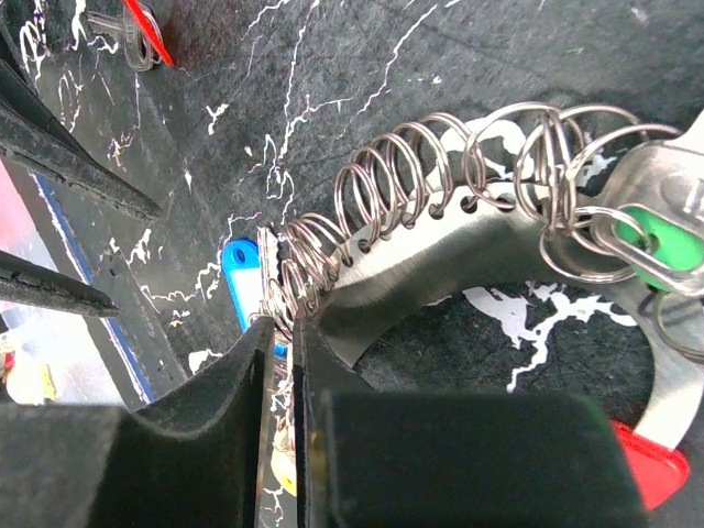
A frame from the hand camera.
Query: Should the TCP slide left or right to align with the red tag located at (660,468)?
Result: right
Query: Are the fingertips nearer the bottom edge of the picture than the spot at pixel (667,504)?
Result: no
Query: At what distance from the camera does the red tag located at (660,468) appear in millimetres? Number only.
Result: 96
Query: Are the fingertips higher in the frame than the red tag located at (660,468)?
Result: yes
